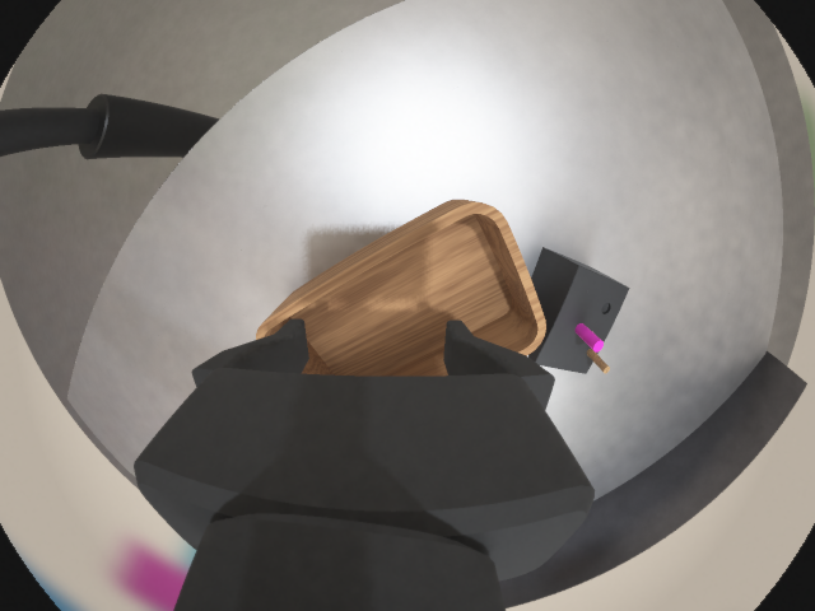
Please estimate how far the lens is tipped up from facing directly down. 23°
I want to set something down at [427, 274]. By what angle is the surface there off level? 0°
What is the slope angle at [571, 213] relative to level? 0°
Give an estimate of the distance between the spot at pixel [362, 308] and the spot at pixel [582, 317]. 19cm
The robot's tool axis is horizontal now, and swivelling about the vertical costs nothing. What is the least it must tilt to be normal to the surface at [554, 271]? 0°
